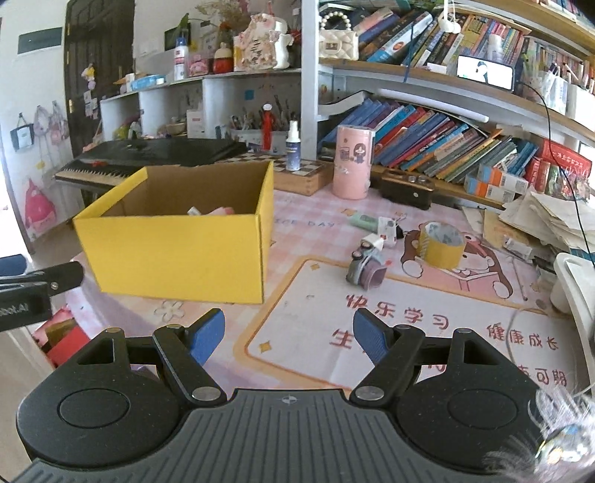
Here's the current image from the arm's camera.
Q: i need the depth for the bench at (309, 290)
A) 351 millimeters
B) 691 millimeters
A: A) 351 millimeters
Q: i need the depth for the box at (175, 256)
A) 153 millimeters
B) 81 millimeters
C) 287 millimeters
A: C) 287 millimeters
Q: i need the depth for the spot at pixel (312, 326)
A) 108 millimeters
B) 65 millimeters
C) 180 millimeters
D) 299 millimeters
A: D) 299 millimeters
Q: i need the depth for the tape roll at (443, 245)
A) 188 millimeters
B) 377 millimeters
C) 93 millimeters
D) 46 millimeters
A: B) 377 millimeters
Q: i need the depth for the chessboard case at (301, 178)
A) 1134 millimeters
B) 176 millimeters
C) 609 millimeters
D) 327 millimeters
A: C) 609 millimeters
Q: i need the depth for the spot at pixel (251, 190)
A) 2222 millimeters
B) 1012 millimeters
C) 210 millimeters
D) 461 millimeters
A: D) 461 millimeters
